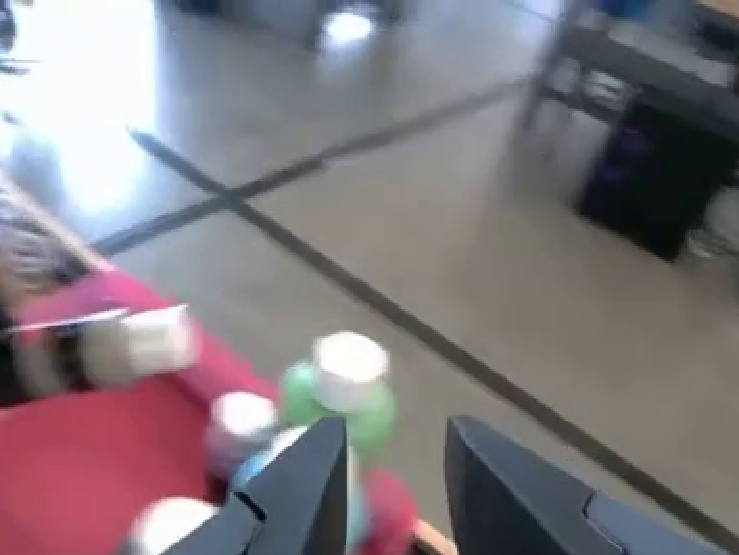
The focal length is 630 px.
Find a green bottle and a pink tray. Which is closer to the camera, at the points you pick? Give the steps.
Green bottle: pixel (334, 385), depth ≈ 25.5 cm
Pink tray: pixel (10, 490), depth ≈ 35.5 cm
Comparison: 25.5 < 35.5
Closer to the camera: green bottle
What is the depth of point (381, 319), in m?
1.860
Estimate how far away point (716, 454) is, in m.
1.754
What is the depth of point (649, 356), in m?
2.006
